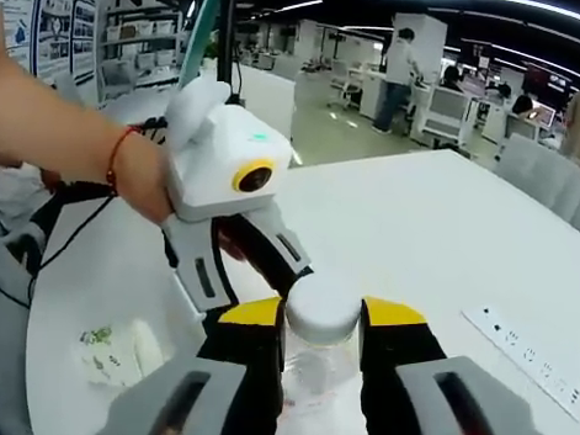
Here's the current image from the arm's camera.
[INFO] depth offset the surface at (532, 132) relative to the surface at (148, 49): -173.4cm
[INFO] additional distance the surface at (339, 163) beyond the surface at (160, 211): 44.7cm
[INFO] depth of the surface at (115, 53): 293.9cm
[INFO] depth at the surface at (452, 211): 48.3cm
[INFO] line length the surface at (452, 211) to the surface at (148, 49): 469.8cm
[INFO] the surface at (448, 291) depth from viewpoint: 31.2cm
